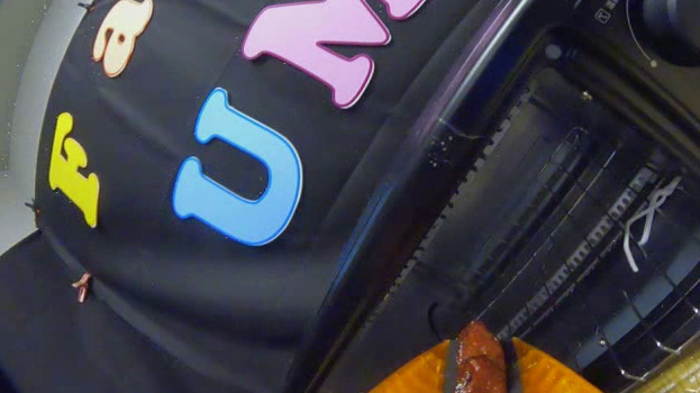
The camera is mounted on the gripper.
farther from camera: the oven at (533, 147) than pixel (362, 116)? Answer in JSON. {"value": false}
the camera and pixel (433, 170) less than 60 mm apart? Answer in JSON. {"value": false}
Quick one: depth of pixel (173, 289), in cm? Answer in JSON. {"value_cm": 93.9}
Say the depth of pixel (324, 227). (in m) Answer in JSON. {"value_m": 0.777}
